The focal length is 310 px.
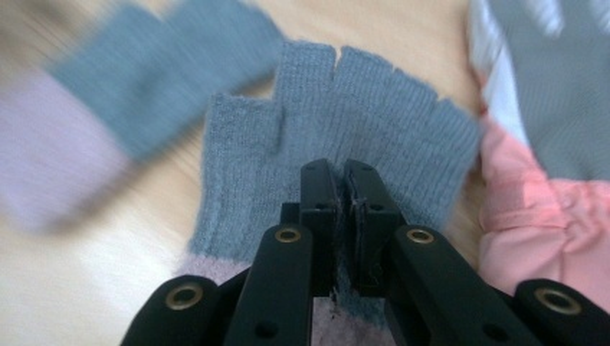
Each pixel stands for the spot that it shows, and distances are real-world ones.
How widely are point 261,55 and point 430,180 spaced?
0.109m

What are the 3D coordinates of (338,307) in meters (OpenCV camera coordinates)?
(0.010, 0.038, 0.088)

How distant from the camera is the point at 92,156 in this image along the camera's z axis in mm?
156

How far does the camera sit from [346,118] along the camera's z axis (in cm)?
12.1

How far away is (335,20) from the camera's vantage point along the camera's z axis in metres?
0.184

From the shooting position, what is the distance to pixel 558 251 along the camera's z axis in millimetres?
95

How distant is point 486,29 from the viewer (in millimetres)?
147

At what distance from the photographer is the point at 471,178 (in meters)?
0.144

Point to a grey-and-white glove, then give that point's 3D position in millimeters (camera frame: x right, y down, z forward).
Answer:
(545, 87), at (94, -33, 121)

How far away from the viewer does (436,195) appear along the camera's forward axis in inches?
3.91

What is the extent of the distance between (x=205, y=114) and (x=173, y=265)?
7.1 centimetres

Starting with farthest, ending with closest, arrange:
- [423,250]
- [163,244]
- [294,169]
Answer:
[163,244]
[294,169]
[423,250]

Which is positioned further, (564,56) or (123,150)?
(123,150)

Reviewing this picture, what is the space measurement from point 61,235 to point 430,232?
0.514 feet

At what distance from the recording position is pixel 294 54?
150 mm

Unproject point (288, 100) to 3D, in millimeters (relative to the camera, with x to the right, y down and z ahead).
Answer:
(-7, -30, 131)

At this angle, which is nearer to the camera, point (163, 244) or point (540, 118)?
point (540, 118)

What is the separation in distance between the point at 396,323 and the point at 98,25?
22.8 cm
